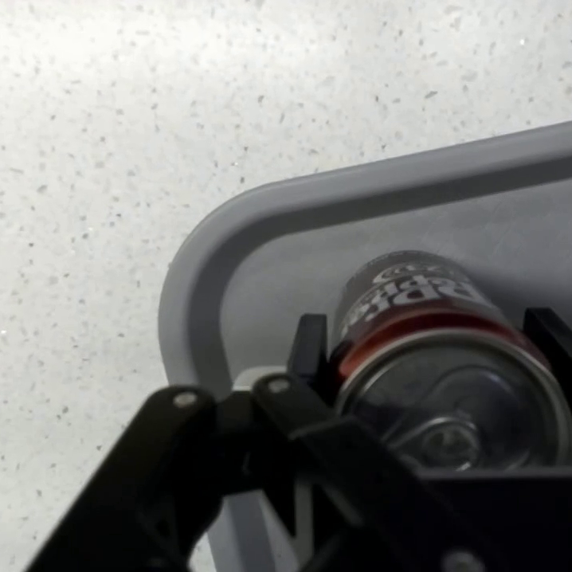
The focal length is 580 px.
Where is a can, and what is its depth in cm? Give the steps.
Pixel: (449, 387)
Edge pixels: (331, 362), (543, 358)
Size in pixels = √((543 − 331)² + (362 − 358)²) = 212 px
Actual size ≈ 4.9 cm
Depth = focal length × actual size ÷ size in pixels = 580 × 4.9 ÷ 212 = 13.4 cm
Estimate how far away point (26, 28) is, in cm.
22.4
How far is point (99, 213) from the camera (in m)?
0.235
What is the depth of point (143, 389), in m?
0.248
